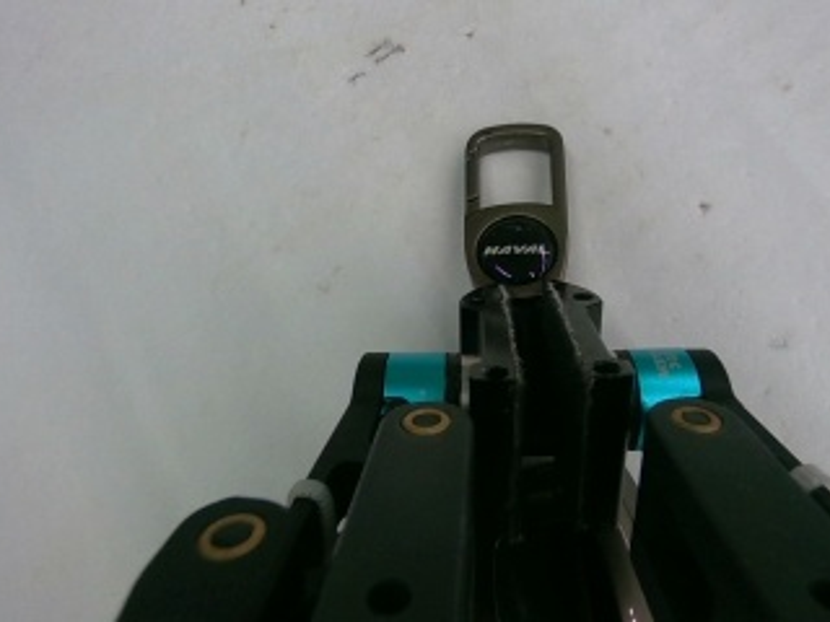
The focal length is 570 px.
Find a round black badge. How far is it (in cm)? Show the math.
Pixel: (517, 247)
Endpoints: (478, 250), (556, 250)
Size in the image = 556 - 478 = 78 px
True size ~ 1.3 cm
Distance from the camera = focal length * true size / size in the image = 570 * 1.3 / 78 = 9.5 cm
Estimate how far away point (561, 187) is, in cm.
11.8
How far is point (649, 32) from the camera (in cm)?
13.3
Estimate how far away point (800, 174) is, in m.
0.12
